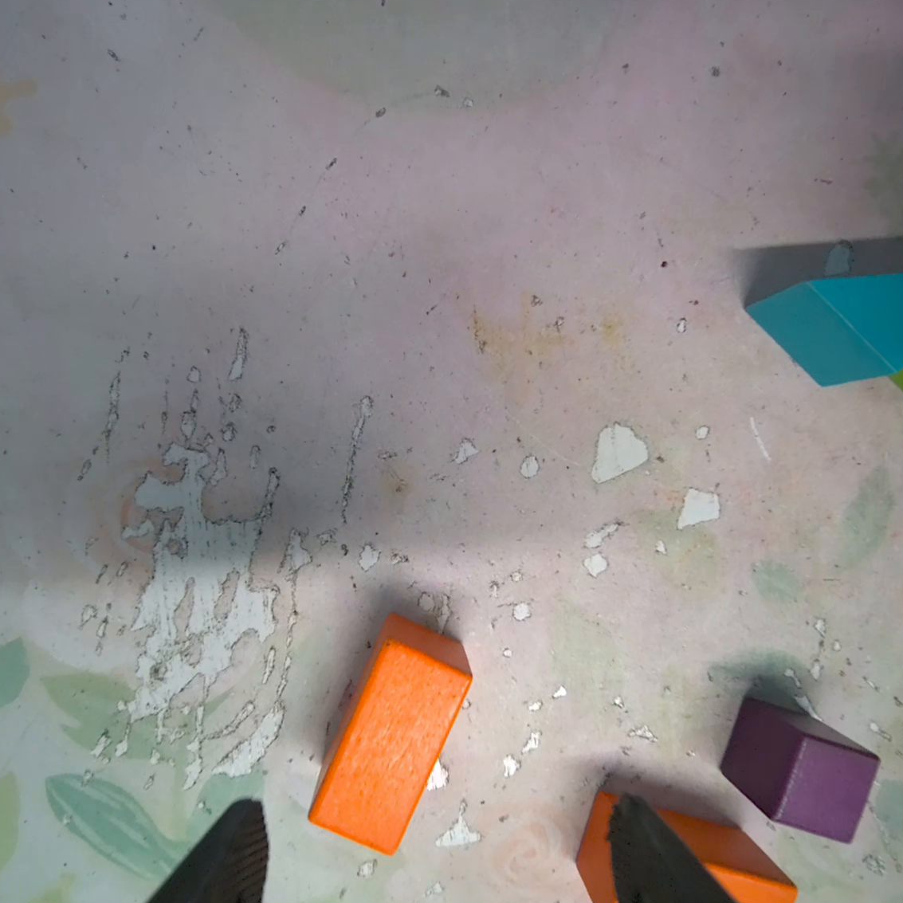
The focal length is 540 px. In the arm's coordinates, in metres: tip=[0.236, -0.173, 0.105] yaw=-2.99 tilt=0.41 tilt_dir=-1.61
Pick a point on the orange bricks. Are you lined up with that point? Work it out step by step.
Orange bricks: pixel (392, 734)
Spot straight below the gripper: (423, 653)
Error right in the picture ≈ -0.009 m
Error up in the picture ≈ -0.023 m
Picture right, in the arm's axes = (cos(yaw), sin(yaw)) = (cos(-2.99), sin(-2.99)) = (-0.989, -0.151)
Picture up, in the arm's axes = (-sin(yaw), cos(yaw)) = (0.151, -0.989)
Move = error right * picture right + error up * picture up = -0.009 * (-0.989, -0.151) + (-0.023) * (0.151, -0.989) = (0.005, 0.024) m
Goal = tip + move = (0.236, -0.173) + (0.005, 0.024) = (0.241, -0.149) m
Distance to move = sqrt(0.005^2 + 0.024^2) = 0.025 m
Lined up (within 0.02 m)? 0.025 >= 0.02, so no
